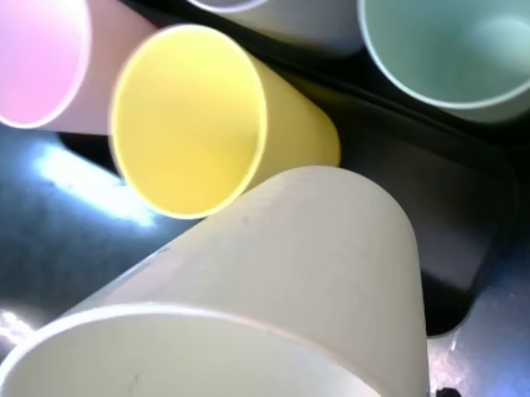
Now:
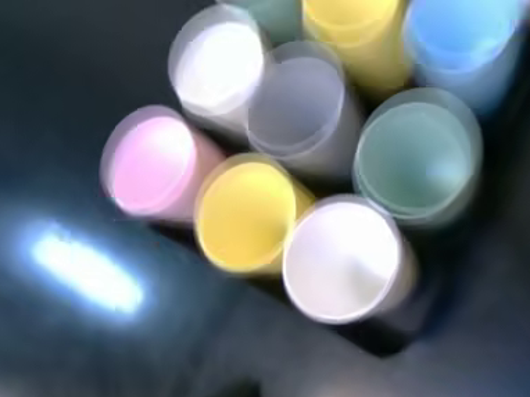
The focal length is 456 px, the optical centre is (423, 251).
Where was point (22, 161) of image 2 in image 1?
out of view
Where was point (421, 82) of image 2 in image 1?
out of view
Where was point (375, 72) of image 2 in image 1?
out of view
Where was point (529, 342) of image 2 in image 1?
out of view
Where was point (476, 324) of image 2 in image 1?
out of view
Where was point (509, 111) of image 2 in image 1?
out of view
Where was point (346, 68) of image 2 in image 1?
out of view
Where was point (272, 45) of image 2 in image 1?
out of view
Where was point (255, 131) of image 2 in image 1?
out of view
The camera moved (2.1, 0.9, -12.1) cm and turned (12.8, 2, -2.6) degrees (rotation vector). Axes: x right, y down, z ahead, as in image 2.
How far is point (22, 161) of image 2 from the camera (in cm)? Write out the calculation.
Match in image 1: out of view, so can't triangulate
Estimated depth ≈ 47.4 cm
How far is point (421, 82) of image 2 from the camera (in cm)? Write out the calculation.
Match in image 1: out of view, so can't triangulate
Estimated depth ≈ 30.9 cm
